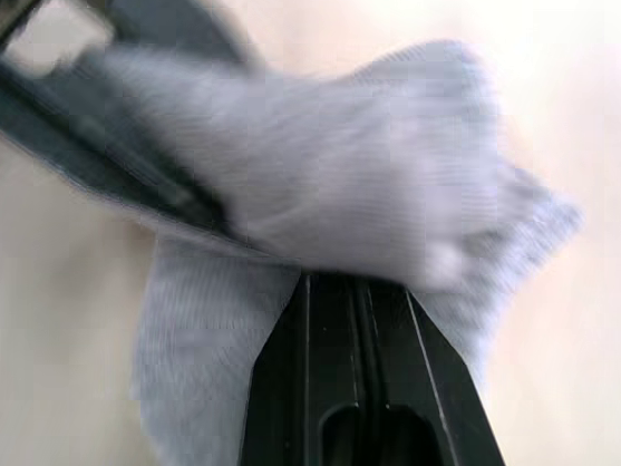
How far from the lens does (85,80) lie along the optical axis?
7.7 cm

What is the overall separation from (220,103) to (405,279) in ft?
0.14

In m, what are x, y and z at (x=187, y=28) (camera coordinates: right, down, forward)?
(-0.025, -0.041, 0.088)

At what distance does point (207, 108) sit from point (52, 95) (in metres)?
0.03

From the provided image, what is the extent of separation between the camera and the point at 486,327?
0.267 feet

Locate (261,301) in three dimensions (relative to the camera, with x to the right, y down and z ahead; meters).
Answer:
(-0.009, 0.013, 0.083)

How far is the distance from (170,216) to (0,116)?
1.31 inches

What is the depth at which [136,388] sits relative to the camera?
0.253 ft

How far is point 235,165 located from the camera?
2.80 inches

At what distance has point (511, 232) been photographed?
86 mm

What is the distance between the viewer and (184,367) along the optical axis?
0.256 feet

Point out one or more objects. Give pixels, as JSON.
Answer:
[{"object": "socks", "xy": [341, 162]}]

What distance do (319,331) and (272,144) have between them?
0.098 ft

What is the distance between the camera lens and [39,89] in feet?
0.25

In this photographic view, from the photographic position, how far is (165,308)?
83mm
